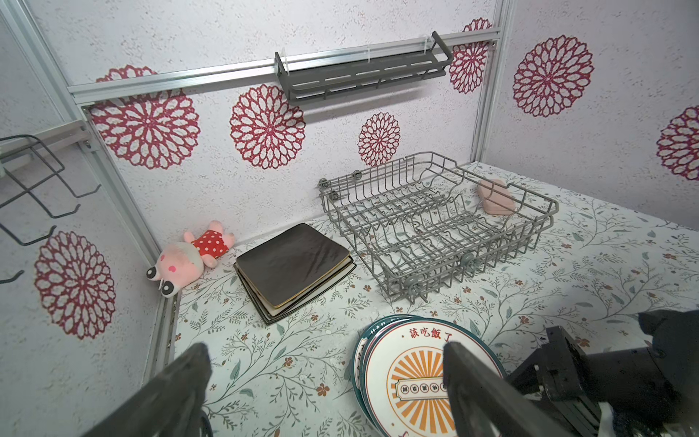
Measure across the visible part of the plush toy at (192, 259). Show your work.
True span: about 9.1 cm
Edge pixels: (179, 241), (202, 272)
Span in the image = sqrt((202 - 179)^2 + (272 - 241)^2) = 39 px
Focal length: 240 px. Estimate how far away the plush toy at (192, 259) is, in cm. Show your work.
Depth = focal length * true span / span in the image = 240 * 9.1 / 39 = 56.0 cm
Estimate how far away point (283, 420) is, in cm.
35.4
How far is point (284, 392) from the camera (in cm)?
38.3
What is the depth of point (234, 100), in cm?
61.5
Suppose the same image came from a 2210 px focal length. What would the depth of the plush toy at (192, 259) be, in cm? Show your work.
Depth = focal length * true span / span in the image = 2210 * 9.1 / 39 = 515.7 cm
